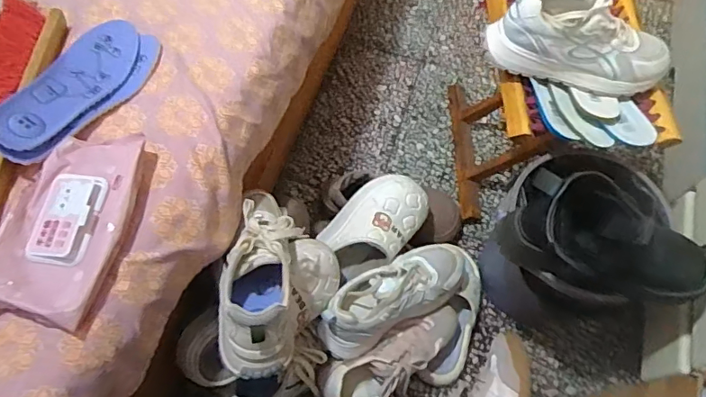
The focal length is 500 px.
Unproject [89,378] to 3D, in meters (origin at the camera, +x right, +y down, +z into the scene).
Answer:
(-0.264, 0.180, 0.492)

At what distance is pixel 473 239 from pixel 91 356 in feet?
2.29

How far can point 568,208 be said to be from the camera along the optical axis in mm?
597

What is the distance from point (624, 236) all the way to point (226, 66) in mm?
516

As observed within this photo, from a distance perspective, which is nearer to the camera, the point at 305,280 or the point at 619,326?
the point at 305,280

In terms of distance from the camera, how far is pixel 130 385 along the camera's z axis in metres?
0.55

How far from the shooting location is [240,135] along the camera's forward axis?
2.058ft

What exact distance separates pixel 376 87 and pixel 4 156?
763 millimetres

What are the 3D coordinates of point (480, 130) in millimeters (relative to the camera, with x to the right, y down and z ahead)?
(273, -145, 1087)

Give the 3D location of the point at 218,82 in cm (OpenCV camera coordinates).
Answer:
(-17.1, -14.7, 62.5)

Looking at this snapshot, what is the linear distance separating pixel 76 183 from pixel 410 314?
1.695ft

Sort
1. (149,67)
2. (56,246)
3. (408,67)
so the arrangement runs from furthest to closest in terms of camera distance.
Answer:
(408,67) → (149,67) → (56,246)

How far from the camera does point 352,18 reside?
121.7cm

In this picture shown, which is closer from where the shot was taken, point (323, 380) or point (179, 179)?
point (179, 179)

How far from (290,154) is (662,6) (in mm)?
1010

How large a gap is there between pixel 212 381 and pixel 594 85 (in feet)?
2.25

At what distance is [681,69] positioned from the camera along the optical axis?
1.10 m

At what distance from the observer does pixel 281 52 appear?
68.1cm

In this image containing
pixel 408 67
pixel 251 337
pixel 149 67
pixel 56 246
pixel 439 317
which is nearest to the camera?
pixel 56 246

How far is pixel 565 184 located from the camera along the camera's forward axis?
0.58 m

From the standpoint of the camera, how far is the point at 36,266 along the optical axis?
0.49 meters

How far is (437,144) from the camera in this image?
1.07m

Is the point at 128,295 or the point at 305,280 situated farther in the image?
the point at 305,280
